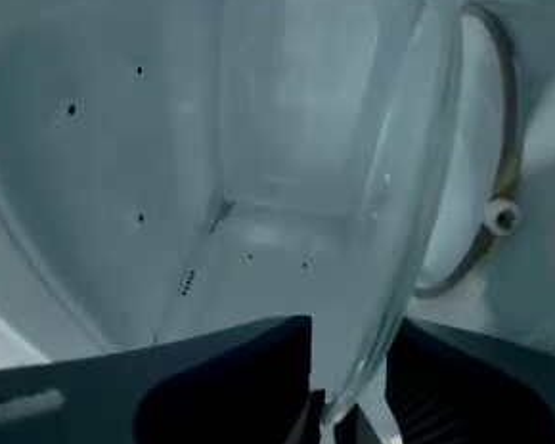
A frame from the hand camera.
1. Do you think point (x=100, y=60) or point (x=326, y=232) is closer to the camera?
Point (x=100, y=60)
2. Do you think point (x=224, y=201) or point (x=242, y=117) is closer to the camera?
Point (x=242, y=117)
3. the depth at point (x=462, y=356)?
56 millimeters
4. Point (x=326, y=232) from point (x=224, y=201), distance?
111 millimeters
